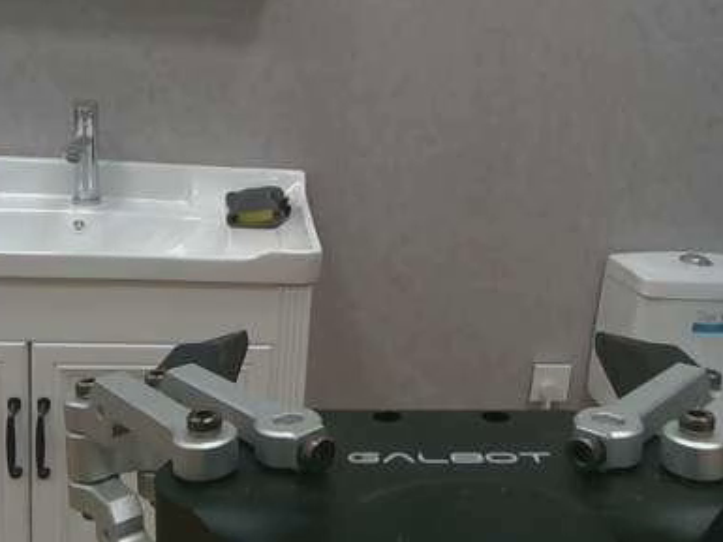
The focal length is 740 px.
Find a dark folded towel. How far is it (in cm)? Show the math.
Pixel: (260, 209)
Edge pixels: (226, 207), (290, 207)
Apparent size = 290 - 226 = 64 px
Actual size ≈ 10.4 cm
Distance from the camera = focal length × actual size / apparent size = 740 × 10.4 / 64 = 120.2 cm
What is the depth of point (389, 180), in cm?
137.4
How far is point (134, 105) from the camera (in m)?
1.28
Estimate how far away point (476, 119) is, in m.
1.37
